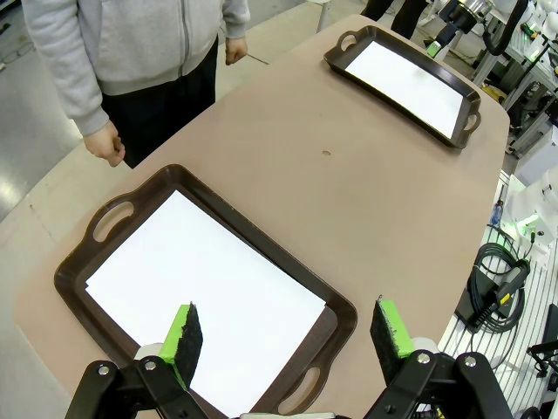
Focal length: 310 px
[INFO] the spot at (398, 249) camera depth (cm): 51.7
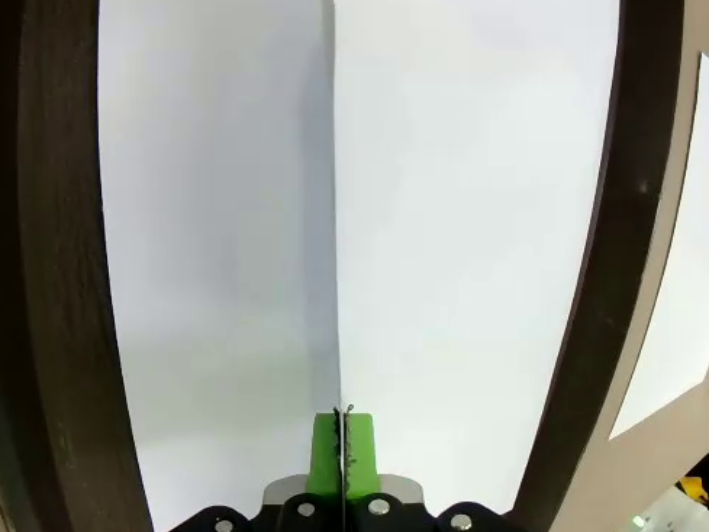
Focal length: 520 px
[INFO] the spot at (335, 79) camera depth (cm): 15.3
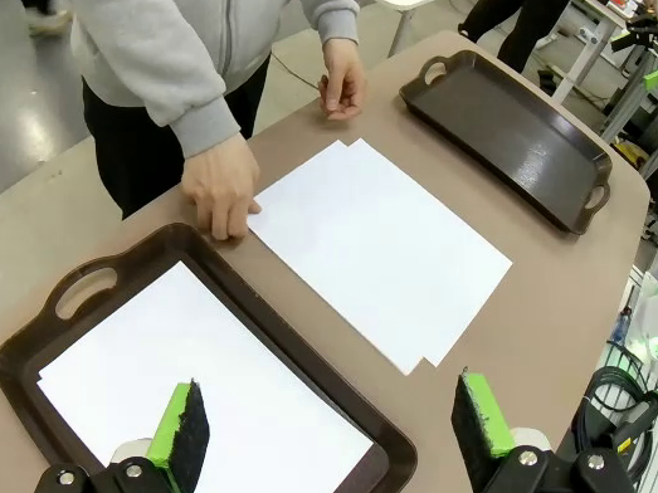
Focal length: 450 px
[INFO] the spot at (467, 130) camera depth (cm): 76.0
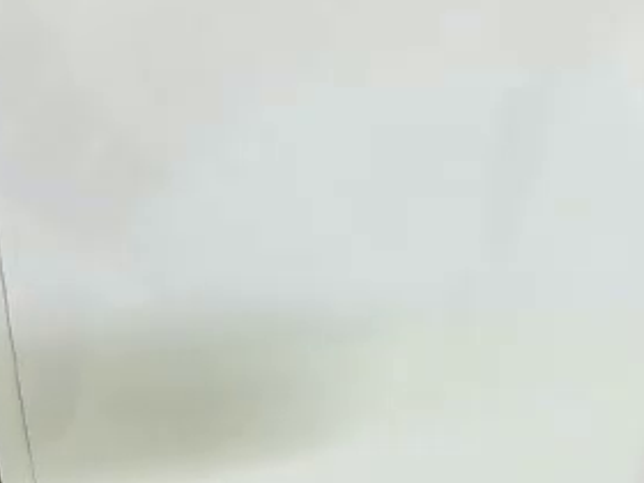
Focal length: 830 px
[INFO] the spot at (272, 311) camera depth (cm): 17.8
